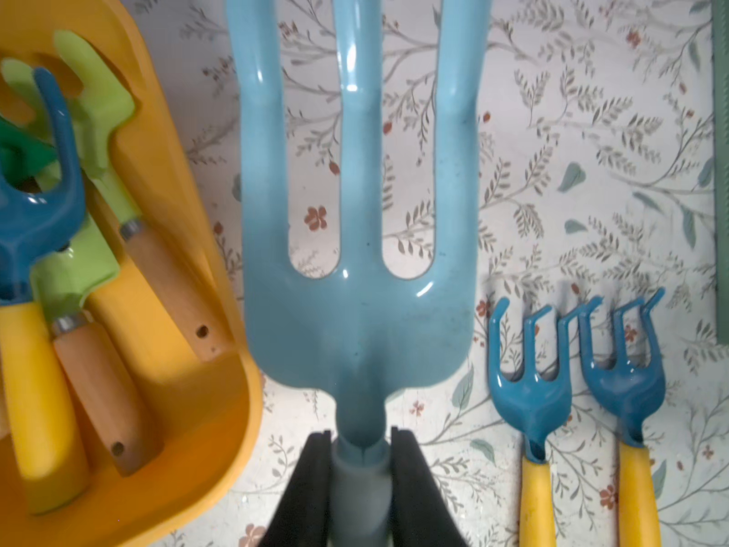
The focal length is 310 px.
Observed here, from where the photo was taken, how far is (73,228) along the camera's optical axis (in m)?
0.165

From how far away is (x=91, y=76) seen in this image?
0.172 metres

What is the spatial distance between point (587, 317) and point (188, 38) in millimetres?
354

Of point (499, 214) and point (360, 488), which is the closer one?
point (360, 488)

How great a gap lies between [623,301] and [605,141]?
0.130 meters

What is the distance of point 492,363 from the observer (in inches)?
9.27

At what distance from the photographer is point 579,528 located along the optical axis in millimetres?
253

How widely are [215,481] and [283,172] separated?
0.441 ft

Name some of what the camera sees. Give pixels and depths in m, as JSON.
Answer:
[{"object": "storage box", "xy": [213, 463], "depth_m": 0.153}]

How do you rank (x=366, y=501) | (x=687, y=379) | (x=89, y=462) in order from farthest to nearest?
(x=687, y=379)
(x=89, y=462)
(x=366, y=501)

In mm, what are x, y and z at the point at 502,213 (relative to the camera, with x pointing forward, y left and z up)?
(249, -110, 45)

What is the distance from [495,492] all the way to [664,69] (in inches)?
14.92

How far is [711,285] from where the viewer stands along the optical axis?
293mm

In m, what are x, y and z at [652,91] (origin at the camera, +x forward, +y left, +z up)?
(0.287, -0.261, 0.155)

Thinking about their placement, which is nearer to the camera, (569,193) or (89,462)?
(89,462)

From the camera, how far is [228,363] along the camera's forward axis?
19.5cm

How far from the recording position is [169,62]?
19.8 cm

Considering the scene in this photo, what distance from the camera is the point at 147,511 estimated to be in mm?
138
